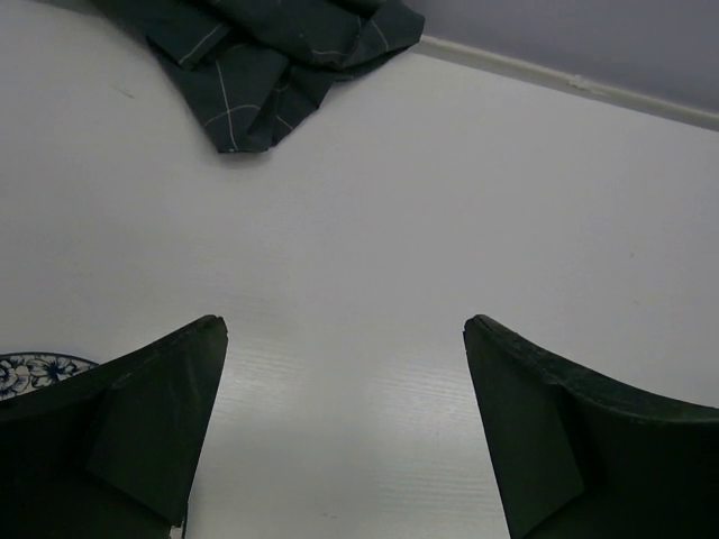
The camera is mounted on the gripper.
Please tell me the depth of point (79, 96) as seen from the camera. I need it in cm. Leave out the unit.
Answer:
38.0
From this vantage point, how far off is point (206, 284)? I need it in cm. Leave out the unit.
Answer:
35.0
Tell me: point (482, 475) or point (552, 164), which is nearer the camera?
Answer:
point (482, 475)
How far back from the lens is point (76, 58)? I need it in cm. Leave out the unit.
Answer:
39.2
